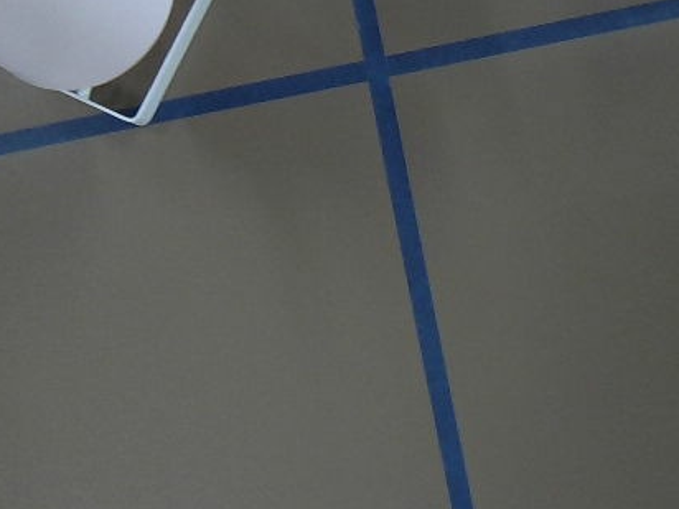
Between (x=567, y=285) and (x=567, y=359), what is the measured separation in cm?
3.4

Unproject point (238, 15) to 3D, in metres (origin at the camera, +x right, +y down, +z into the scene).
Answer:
(-0.048, -0.112, 0.360)

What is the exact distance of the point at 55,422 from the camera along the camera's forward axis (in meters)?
0.372

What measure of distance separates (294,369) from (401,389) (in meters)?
0.051

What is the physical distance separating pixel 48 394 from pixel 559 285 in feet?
0.795

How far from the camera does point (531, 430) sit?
35.4 cm

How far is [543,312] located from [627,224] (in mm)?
57

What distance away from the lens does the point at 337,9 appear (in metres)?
0.356

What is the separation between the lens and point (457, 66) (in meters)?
0.352

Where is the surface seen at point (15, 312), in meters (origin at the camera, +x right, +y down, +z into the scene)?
(-0.150, 0.026, 0.372)

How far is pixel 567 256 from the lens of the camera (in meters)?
0.350

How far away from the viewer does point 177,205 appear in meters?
0.364

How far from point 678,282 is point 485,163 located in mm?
105

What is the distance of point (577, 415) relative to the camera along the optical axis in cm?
35.2

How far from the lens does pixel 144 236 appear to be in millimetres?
366

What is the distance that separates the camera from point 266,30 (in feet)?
1.177

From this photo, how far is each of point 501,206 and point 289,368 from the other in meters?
0.124

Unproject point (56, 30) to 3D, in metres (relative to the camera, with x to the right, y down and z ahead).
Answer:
(-0.088, -0.070, 0.244)
